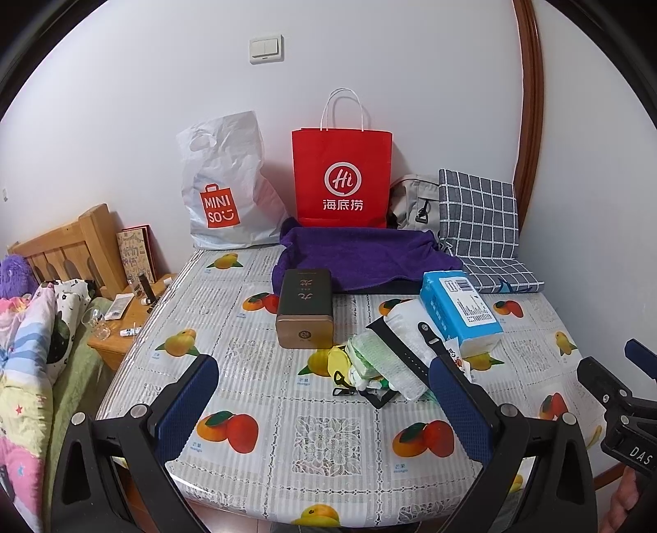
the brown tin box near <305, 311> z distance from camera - 0.348 meters
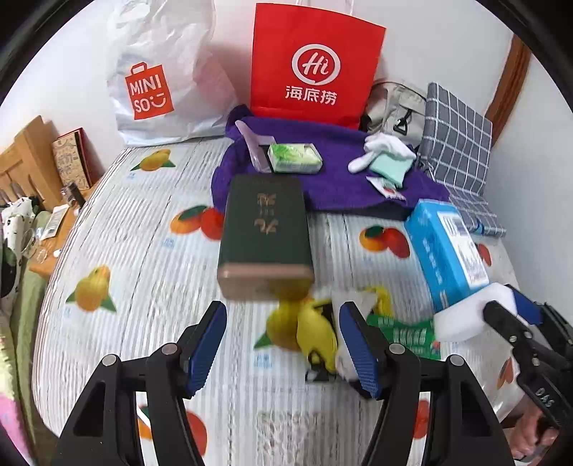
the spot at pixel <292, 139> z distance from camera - 0.377 meters
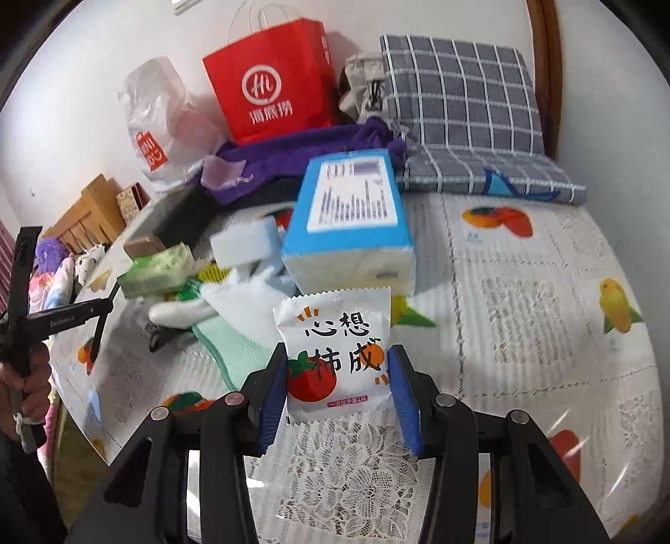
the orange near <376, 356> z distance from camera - 0.114 meters
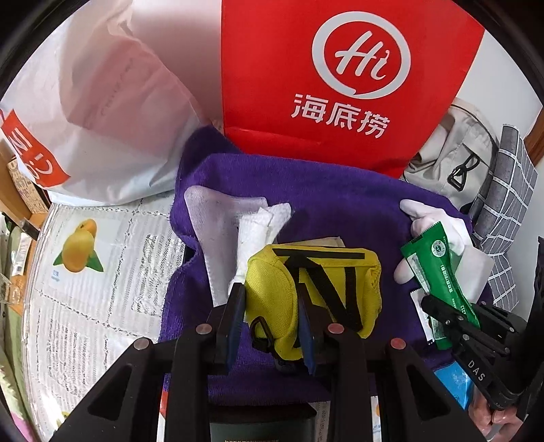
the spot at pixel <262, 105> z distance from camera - 0.165 meters
